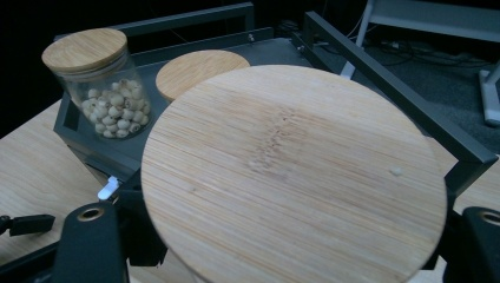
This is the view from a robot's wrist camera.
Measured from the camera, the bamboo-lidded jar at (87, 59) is 203 mm away.
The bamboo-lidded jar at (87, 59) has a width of 65 mm.
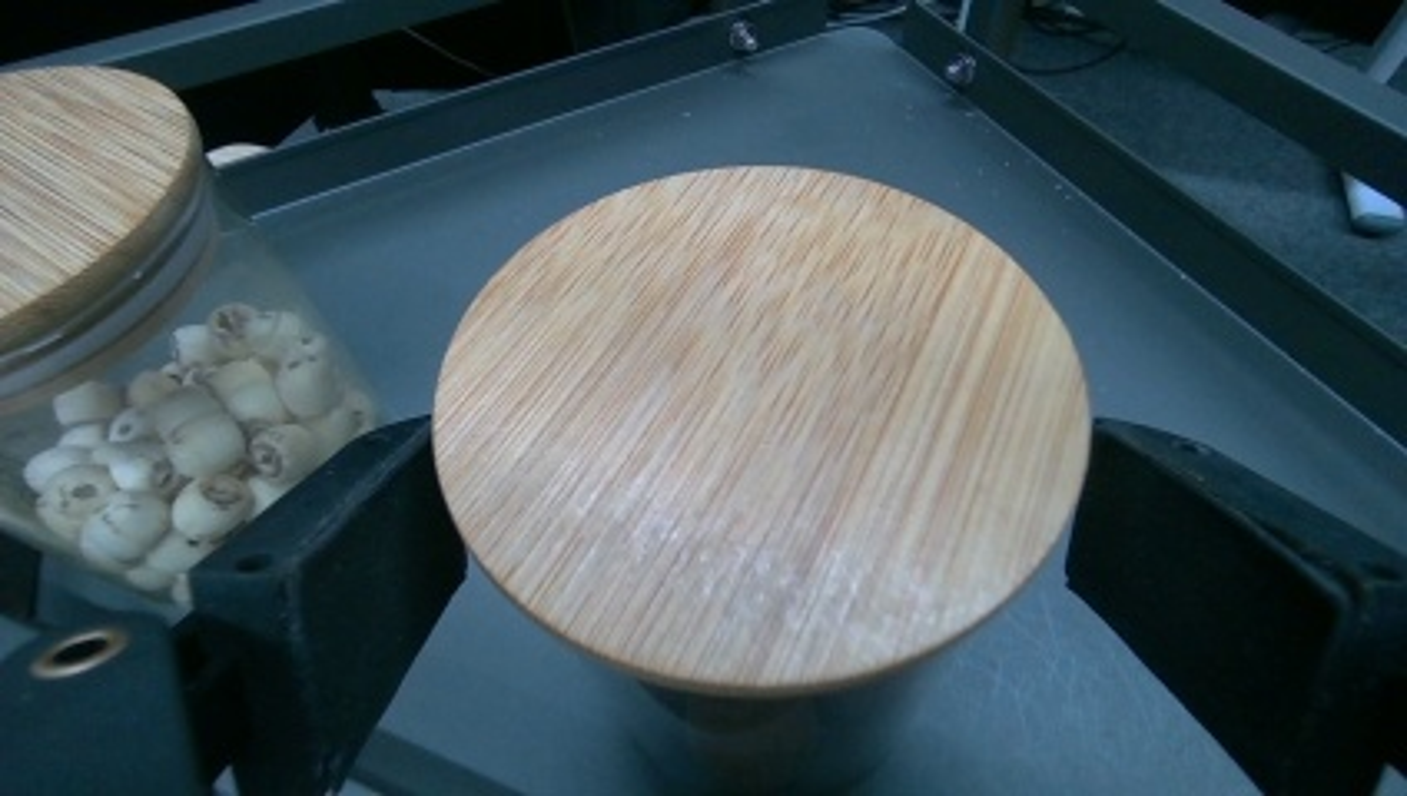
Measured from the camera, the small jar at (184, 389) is 113 mm away.
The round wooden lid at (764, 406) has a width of 64 mm.
